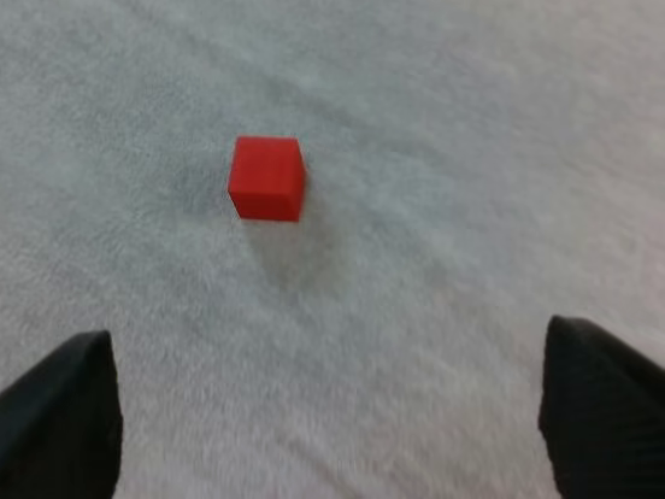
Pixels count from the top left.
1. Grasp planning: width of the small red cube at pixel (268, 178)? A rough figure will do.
approximately 49 mm
